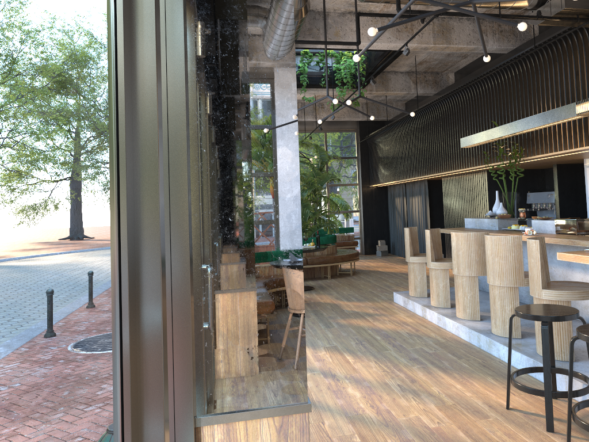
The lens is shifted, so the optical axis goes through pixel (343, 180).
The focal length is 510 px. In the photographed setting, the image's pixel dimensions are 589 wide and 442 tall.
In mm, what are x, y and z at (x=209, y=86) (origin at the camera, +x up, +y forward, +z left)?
(328, 1779, 466)

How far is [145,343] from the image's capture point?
0.95m

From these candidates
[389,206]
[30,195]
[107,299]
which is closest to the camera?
[30,195]

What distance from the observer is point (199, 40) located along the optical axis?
1781 mm

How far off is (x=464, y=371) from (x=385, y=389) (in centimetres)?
79

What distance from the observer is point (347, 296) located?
830cm

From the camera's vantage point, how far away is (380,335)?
18.9 feet

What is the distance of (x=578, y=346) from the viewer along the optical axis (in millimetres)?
4483

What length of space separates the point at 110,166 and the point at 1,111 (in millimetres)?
408

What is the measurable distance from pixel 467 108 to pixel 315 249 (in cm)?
368

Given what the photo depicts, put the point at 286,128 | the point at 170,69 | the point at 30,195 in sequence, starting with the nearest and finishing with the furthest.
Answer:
the point at 30,195 < the point at 170,69 < the point at 286,128

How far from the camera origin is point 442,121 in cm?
1021

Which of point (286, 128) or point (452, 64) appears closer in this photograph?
point (286, 128)

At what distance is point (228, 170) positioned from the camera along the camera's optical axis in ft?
5.83

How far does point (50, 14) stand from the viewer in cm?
56

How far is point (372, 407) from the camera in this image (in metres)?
3.70

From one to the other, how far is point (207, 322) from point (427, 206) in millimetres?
10853

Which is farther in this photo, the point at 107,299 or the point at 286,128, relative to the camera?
the point at 286,128

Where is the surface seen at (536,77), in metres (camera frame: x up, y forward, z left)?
(1.41, 7.08, -2.67)

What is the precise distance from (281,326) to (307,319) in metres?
5.10

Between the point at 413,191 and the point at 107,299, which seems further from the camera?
the point at 413,191

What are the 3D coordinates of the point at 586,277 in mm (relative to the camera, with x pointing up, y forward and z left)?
(-1009, 5318, -2534)

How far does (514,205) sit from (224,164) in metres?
6.24
